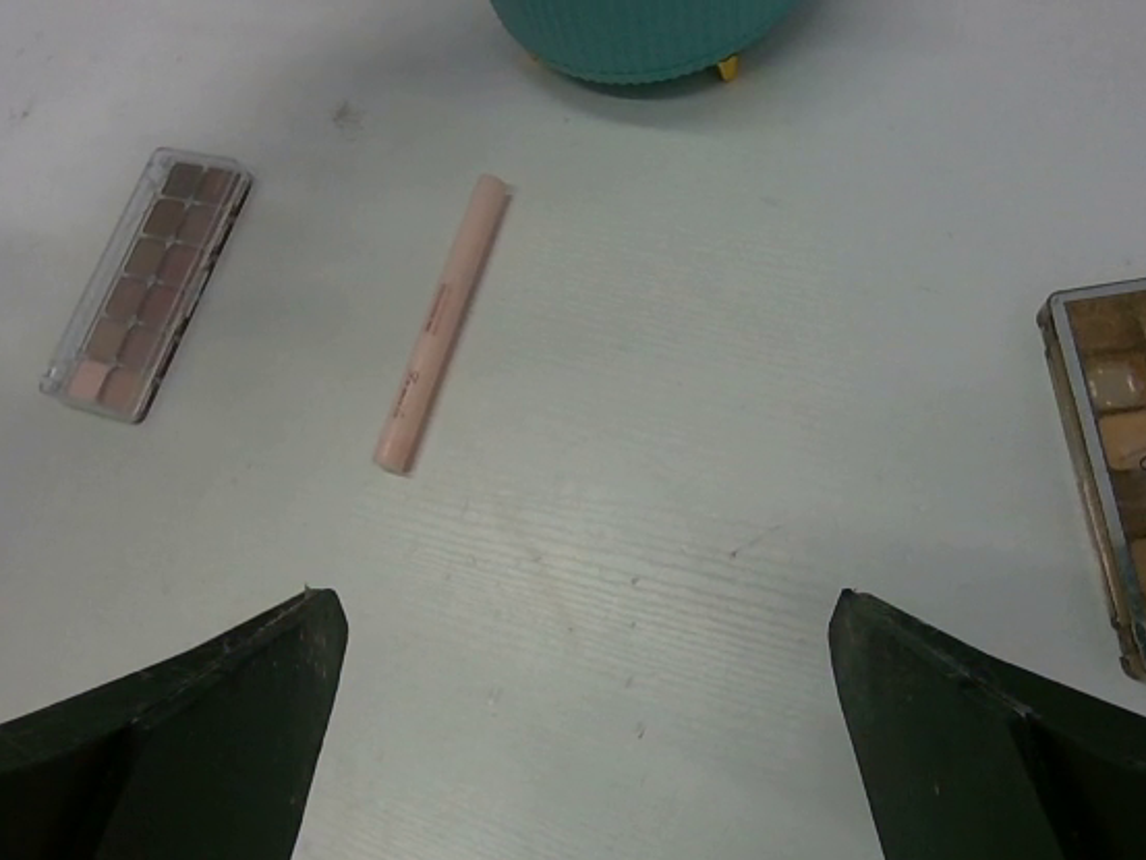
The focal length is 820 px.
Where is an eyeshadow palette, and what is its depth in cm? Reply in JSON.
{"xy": [154, 270], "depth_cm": 37.0}
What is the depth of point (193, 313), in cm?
36.6
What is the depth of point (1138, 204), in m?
0.288
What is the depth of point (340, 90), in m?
0.384
